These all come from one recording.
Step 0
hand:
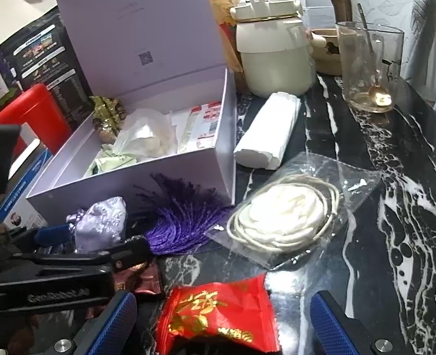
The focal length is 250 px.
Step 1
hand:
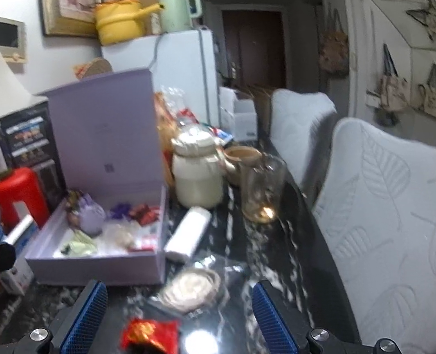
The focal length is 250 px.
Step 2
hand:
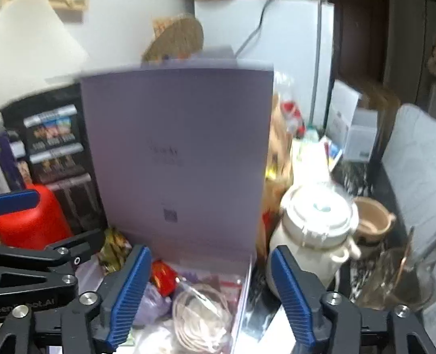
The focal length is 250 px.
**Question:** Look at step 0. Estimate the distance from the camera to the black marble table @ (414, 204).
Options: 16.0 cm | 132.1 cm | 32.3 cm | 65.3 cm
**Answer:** 16.0 cm

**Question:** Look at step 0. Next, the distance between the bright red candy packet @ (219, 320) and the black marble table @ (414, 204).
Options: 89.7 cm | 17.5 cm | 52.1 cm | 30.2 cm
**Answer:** 17.5 cm

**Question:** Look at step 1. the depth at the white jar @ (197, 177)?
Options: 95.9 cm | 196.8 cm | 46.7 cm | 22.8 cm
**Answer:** 46.7 cm

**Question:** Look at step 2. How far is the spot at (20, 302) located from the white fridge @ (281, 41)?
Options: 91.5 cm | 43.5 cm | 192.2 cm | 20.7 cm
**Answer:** 91.5 cm

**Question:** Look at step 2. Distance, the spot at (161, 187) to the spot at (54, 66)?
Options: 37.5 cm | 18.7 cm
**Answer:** 37.5 cm

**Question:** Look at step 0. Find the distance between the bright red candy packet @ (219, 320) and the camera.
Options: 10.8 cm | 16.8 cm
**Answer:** 10.8 cm

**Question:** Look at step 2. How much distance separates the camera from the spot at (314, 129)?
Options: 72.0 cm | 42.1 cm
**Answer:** 72.0 cm

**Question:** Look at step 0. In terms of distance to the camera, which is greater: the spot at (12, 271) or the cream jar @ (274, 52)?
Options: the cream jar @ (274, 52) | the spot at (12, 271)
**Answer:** the cream jar @ (274, 52)

